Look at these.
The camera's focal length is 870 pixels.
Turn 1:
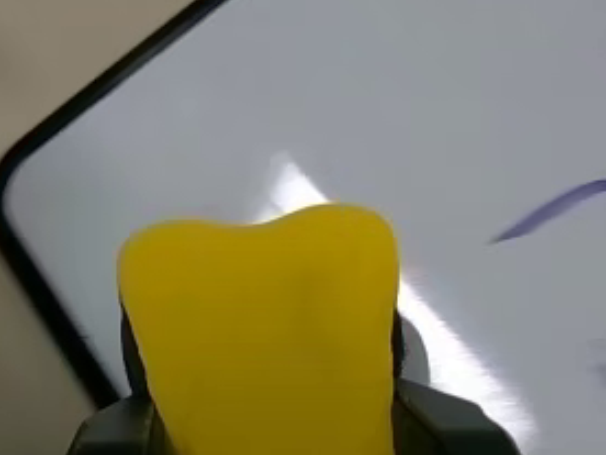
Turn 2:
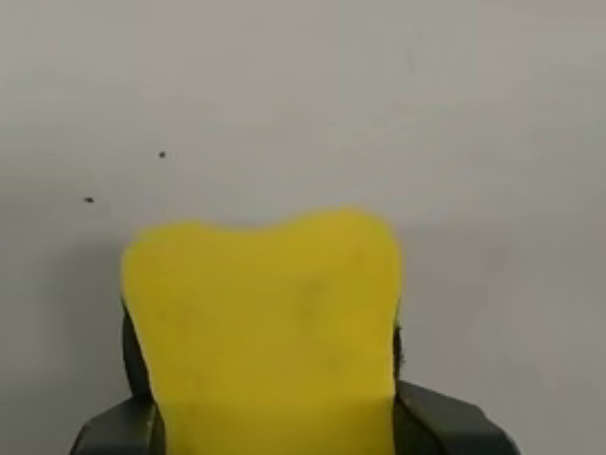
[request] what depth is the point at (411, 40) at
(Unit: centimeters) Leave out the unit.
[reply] 15.0
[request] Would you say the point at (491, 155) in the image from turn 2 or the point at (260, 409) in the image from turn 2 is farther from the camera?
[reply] point at (491, 155) in the image from turn 2
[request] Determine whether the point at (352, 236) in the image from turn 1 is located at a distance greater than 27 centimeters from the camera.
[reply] no
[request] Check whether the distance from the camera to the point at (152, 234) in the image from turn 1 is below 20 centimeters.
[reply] yes
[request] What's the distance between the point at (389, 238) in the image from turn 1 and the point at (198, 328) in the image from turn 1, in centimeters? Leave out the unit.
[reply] 2.9
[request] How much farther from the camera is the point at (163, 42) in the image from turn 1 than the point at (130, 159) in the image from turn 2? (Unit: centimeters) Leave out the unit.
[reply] 2.4
